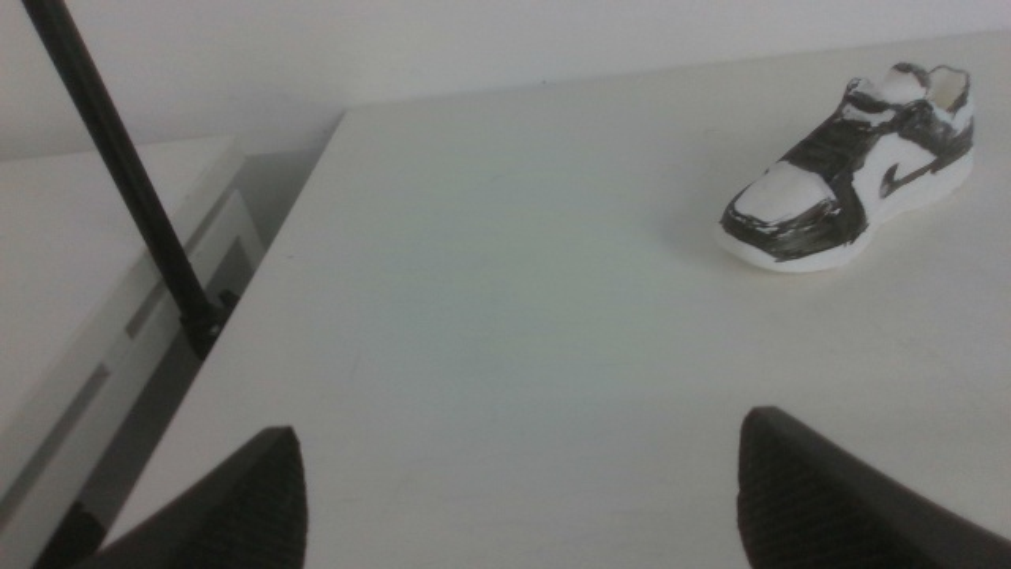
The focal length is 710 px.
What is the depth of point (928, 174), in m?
0.39
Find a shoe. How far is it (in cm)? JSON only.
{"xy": [849, 171], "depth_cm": 34.9}
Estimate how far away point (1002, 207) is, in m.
0.38
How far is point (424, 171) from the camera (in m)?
0.53
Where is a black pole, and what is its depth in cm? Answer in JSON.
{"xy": [128, 174], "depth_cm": 42.6}
